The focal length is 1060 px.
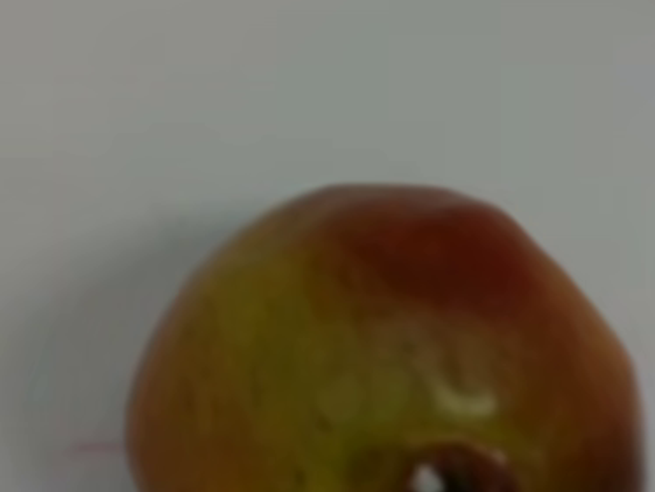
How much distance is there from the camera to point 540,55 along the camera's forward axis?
0.216 m

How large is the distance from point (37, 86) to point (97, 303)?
47 millimetres

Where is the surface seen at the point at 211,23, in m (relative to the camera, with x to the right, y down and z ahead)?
(-0.024, -0.046, 0.224)

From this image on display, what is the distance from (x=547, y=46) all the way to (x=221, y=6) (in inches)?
2.67

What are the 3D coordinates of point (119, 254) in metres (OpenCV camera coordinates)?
(-0.042, 0.002, 0.219)

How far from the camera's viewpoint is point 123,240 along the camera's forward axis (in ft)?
0.720

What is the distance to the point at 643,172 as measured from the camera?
210 mm

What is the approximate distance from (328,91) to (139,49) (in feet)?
0.133

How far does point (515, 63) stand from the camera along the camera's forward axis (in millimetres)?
216

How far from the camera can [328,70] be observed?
22.0 centimetres

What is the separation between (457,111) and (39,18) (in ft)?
0.293

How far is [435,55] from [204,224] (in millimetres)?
59

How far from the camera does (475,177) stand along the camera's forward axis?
21.3 cm

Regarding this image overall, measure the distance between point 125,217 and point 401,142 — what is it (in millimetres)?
58

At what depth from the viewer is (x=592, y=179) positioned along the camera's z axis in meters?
0.210

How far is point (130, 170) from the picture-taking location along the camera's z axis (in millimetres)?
221

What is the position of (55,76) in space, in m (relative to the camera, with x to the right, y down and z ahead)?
(-0.056, -0.035, 0.226)

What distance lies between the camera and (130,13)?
226 millimetres
